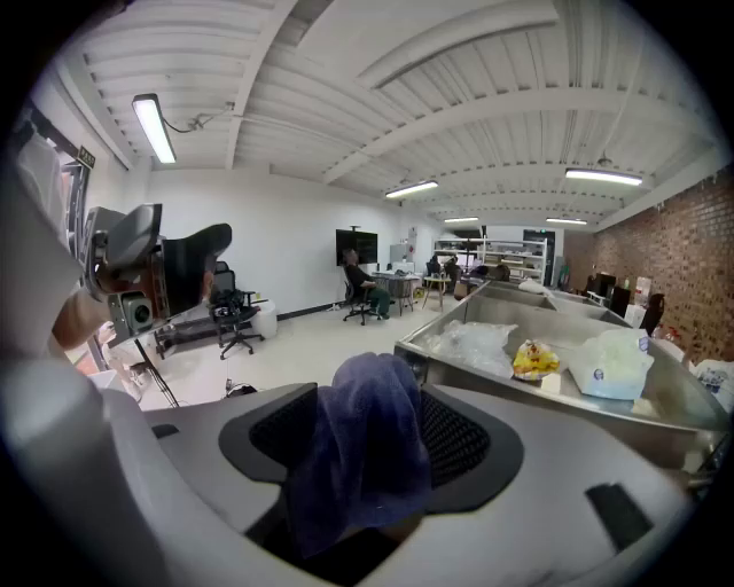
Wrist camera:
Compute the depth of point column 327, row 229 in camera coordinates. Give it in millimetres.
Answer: 3729 millimetres
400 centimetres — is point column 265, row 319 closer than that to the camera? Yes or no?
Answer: yes
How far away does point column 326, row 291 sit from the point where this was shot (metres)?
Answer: 4.002 metres
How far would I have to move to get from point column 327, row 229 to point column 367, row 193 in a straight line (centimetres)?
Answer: 162.5 centimetres
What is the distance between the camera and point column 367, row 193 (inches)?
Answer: 165.8 inches
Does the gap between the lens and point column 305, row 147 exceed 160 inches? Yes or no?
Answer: no
